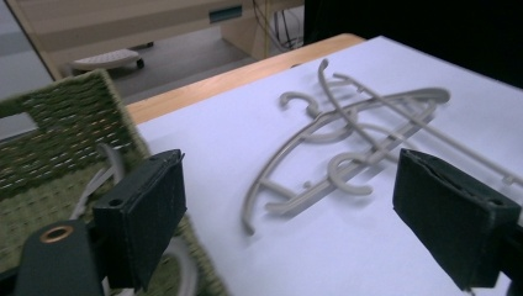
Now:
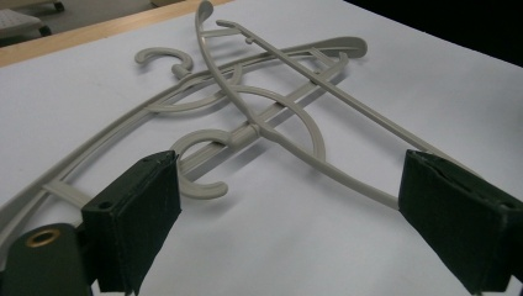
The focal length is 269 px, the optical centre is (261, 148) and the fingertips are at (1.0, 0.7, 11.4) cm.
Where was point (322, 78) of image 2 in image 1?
[417, 118]
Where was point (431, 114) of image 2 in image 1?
[508, 148]
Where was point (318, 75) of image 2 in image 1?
[415, 116]
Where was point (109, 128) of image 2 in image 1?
[281, 148]
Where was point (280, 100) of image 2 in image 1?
[391, 134]
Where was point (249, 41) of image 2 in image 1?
[361, 90]
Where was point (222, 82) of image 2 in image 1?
[350, 119]
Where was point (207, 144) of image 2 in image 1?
[349, 162]
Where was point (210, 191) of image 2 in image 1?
[362, 190]
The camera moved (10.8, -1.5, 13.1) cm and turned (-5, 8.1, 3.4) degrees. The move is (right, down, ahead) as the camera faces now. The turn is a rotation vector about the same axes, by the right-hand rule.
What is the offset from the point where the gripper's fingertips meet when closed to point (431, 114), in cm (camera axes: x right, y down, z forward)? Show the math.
In image 1: (508, 148)
Lens distortion: small, but the point shifts too little to triangulate reliably
Depth: about 29.1 cm
Right of the camera = (x - centre x) * depth / focal length = (431 - 261) * 29.1 / 269 = 18.4 cm
Down from the camera = (y - centre y) * depth / focal length = (114 - 148) * 29.1 / 269 = -3.7 cm
Offset = (right, down, depth) - fingertips = (18.4, -3.7, 29.1) - (1.0, 0.7, 11.4) = (17.4, -4.4, 17.7) cm
Between the fingers? no
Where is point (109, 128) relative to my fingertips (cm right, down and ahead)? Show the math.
In image 1: (281, 148)
Lens distortion: small
Corrected for the turn = (281, 148) rotated by (5, -8.1, -3.4) degrees = (242, 124)
Parallax in x = 242 - 109 = 133 px
Pixels from centre = 242 - 261 = -19 px
Depth = (focal length * move right - pixels from centre * move ahead) / parallax = (269 * 10.8 - (-19) * 13.1) / 133 = (2905.2 - (-248.9)) / 133 = 3154.1 / 133 = 23.7 cm
Right of the camera: about -13.5 cm
Down from the camera: about -1.7 cm
Offset = (right, down, depth) - fingertips = (-13.5, -1.7, 23.7) - (1.0, 0.7, 11.4) = (-14.5, -2.4, 12.3) cm
Between the fingers? no
